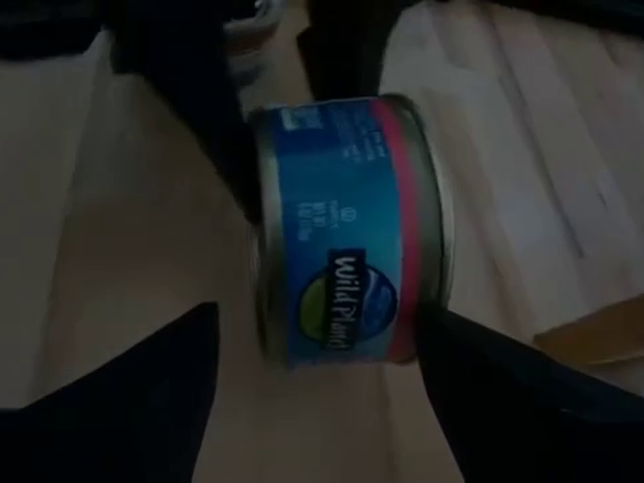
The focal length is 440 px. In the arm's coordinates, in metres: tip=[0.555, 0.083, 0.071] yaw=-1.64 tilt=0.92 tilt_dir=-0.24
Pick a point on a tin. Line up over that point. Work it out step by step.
Tin: at (350, 230)
Spot straight below the gripper: (322, 317)
Offset right in the image: about 0.003 m
Offset up in the image: about 0.015 m
Image right, in the arm's axes = (cos(yaw), sin(yaw)) = (cos(-1.64), sin(-1.64)) = (-0.069, -0.998)
Image up, in the arm's axes = (-sin(yaw), cos(yaw)) = (0.998, -0.069)
Move = offset right * image right + offset up * image up = 0.003 * (-0.069, -0.998) + 0.015 * (0.998, -0.069) = (0.015, -0.004) m
Goal = tip + move = (0.555, 0.083) + (0.015, -0.004) = (0.570, 0.079) m
Length of the move = sqrt(0.015^2 + (-0.004)^2) = 0.016 m
Lined up to begin with (within 0.02 m)? 0.016 < 0.02, so yes
